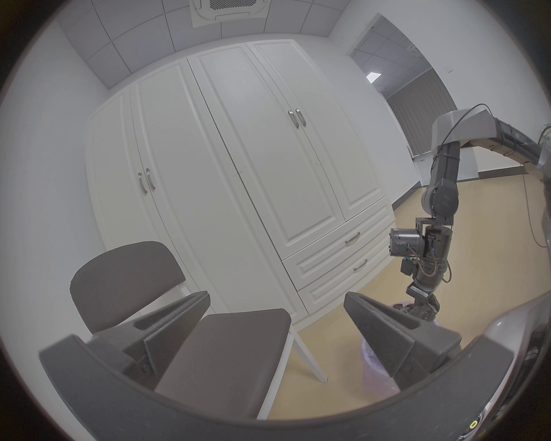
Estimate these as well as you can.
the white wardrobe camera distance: 632 mm
